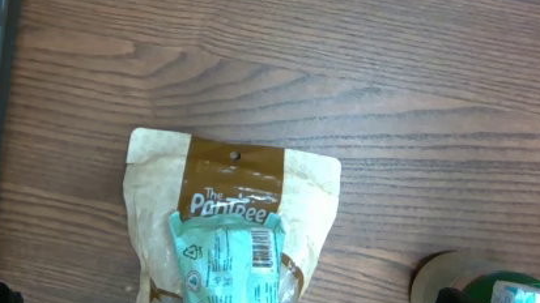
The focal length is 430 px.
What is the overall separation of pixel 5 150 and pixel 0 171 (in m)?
0.016

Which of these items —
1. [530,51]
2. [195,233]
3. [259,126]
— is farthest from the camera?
[530,51]

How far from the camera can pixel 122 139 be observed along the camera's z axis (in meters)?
0.306

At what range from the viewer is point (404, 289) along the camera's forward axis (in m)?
0.324

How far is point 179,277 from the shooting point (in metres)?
0.257

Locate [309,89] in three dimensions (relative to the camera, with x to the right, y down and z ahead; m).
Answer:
(0.028, -0.046, 0.321)

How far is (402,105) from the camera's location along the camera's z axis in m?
0.327

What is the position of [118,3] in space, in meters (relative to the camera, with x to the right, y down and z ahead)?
(-0.114, -0.112, 0.309)

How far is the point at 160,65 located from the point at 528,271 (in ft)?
1.023

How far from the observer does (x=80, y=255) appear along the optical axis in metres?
0.301

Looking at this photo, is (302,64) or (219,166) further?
(302,64)

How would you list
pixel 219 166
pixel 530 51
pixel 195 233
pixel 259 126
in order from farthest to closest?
pixel 530 51, pixel 259 126, pixel 219 166, pixel 195 233

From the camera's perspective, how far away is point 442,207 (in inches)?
12.91

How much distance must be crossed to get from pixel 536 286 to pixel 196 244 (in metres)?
0.187

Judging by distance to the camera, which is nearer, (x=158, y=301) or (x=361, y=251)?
(x=158, y=301)

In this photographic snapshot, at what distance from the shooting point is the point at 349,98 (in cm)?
32.4

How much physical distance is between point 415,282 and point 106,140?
24.8 cm

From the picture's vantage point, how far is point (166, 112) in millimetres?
310

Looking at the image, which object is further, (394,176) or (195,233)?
(394,176)

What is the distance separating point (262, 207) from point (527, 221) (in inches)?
7.87

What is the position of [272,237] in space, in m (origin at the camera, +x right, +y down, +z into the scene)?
(0.001, 0.056, 0.277)

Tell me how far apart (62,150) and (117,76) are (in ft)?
0.227

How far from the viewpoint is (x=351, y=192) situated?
322mm
